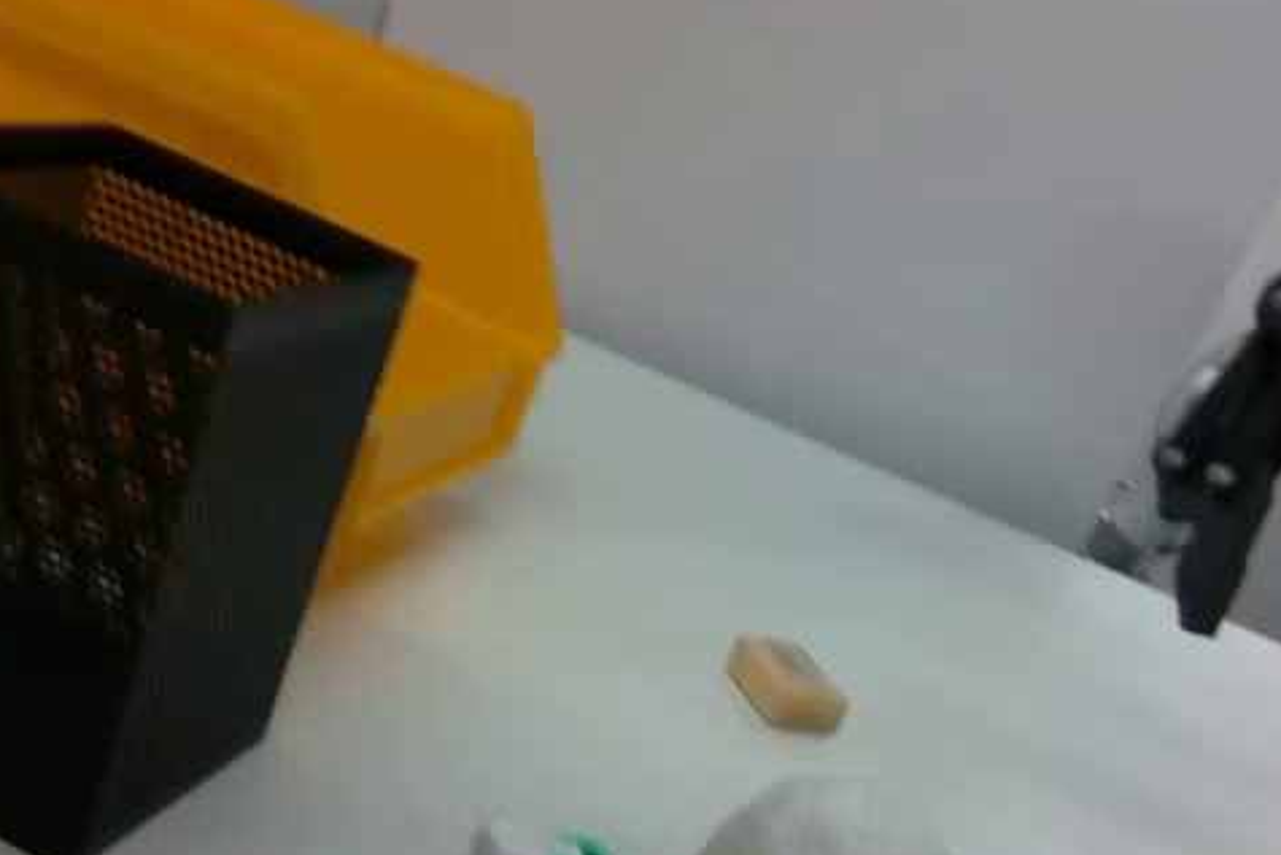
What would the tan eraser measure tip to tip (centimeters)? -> About 3.7 centimetres.
